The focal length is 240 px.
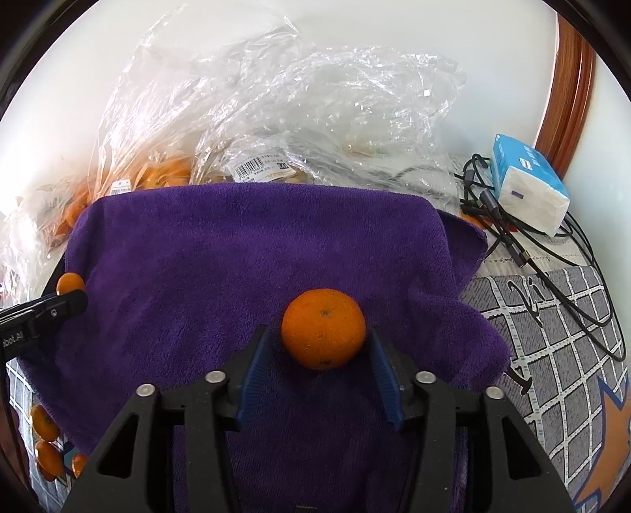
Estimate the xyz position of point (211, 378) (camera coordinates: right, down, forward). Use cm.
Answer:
(-3.7, 3.8, 7.1)

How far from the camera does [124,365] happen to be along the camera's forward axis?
0.11 metres

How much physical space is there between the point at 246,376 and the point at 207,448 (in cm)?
3.2

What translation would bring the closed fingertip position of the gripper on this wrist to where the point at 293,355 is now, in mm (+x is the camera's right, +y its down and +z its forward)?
(-14, 4, -21)

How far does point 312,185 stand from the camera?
0.16 metres

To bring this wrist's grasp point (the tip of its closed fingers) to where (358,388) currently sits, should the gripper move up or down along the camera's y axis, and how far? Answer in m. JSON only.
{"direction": "down", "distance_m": 0.023}

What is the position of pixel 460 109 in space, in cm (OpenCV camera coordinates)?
(19.5, -22.0, 24.3)

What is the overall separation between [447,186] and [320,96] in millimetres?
154

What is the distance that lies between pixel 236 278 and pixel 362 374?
99 millimetres

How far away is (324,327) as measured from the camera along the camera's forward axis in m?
0.10

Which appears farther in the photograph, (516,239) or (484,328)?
(516,239)

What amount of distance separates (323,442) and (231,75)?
31.4 cm

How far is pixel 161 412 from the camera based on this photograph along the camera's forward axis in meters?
0.06

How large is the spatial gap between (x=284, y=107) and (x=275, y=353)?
0.21 meters

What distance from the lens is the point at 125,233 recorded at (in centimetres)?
18.0

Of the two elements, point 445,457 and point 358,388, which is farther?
point 358,388

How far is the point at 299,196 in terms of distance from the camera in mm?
163

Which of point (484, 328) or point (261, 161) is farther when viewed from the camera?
point (261, 161)

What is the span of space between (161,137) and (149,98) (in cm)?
5.4

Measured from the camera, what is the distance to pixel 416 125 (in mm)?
199

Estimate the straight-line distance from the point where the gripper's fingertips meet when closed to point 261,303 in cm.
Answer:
4.2

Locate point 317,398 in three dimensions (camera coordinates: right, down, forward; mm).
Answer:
(-2, 64, 108)

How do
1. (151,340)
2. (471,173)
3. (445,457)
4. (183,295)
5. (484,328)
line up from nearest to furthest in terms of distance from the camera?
1. (445,457)
2. (484,328)
3. (151,340)
4. (183,295)
5. (471,173)

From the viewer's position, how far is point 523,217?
0.19 m

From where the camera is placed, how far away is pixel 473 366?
8.2 centimetres

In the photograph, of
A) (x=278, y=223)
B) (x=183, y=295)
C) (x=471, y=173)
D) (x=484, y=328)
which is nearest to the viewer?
(x=484, y=328)

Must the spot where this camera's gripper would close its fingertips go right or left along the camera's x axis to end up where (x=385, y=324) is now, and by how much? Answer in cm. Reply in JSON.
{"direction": "right", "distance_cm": 3.6}
